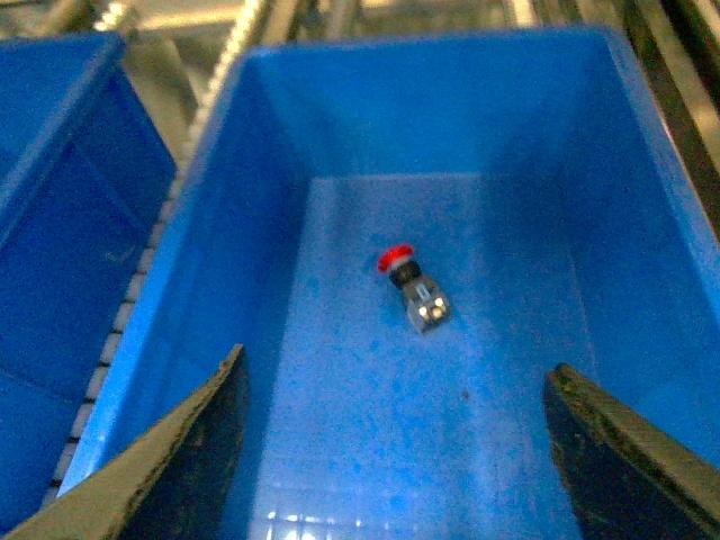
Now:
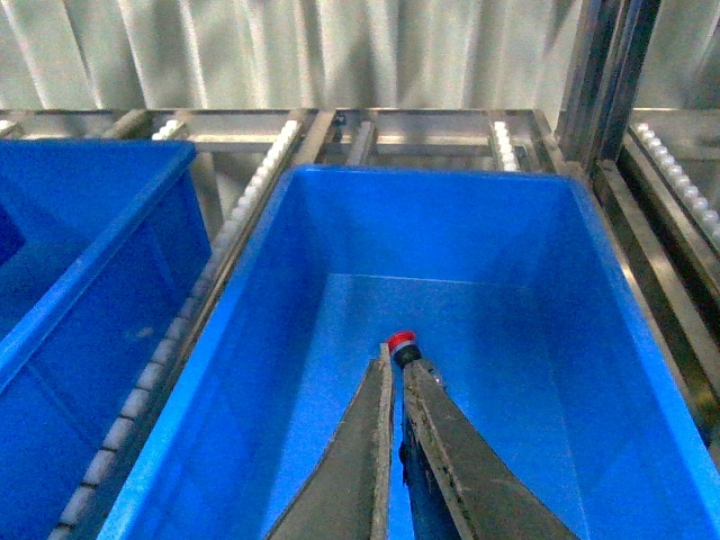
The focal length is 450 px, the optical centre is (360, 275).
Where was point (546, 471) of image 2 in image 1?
hidden
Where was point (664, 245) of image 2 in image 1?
[715, 99]
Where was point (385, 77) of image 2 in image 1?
out of view
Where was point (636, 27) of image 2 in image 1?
out of view
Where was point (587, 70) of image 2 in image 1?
out of view
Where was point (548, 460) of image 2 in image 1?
hidden
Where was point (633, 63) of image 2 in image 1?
out of view
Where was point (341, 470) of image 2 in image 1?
on the gripper
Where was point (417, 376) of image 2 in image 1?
on the gripper
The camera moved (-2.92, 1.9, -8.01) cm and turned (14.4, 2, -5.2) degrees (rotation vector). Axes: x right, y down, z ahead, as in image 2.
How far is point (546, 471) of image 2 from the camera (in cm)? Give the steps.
Same point in image 1: hidden, so can't triangulate
Depth ≈ 41.3 cm
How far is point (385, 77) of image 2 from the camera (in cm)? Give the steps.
Same point in image 1: out of view, so can't triangulate
Depth ≈ 99.0 cm
